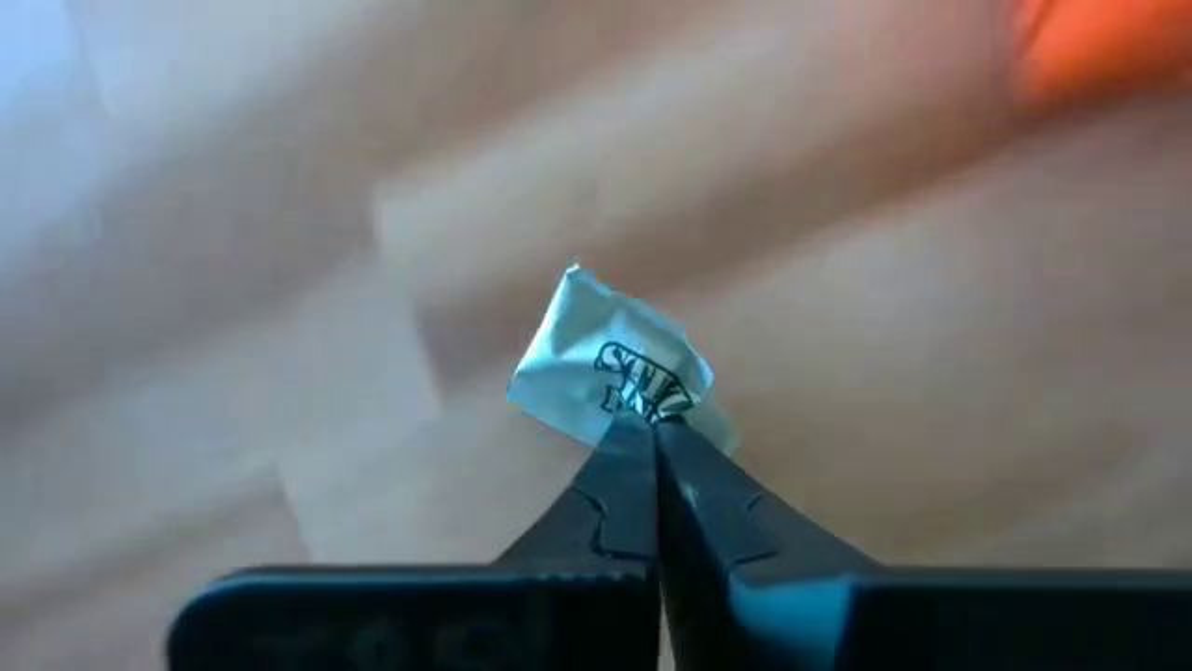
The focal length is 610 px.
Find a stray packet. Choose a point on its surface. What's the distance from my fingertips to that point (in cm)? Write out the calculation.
Where the fingertips would meet: at (656, 446), depth ≈ 11.0 cm
Stray packet: at (615, 362), depth ≈ 10.9 cm
Forward = object depth − fingertip depth = 10.9 − 11.0 = -0.1 cm
Right of the fingertips ≈ -0.7 cm
Down from the fingertips ≈ -1.5 cm
Straight-line distance = √(forward² + right² + down²) = √((-0.1)² + (-0.7)² + (-1.5)²) = 1.7 cm
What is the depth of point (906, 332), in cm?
10.9
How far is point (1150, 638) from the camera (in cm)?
3.6
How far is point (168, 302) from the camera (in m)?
0.129
